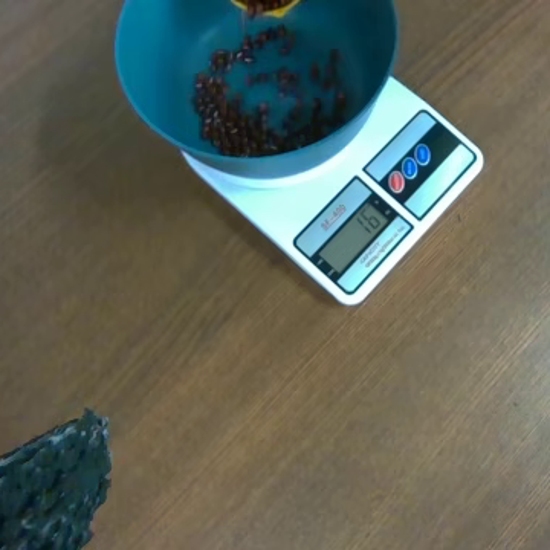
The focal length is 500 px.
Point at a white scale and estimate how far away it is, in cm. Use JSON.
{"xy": [347, 213], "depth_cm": 35.0}
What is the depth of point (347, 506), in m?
0.32
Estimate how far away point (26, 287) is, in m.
0.36
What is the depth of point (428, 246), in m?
0.36
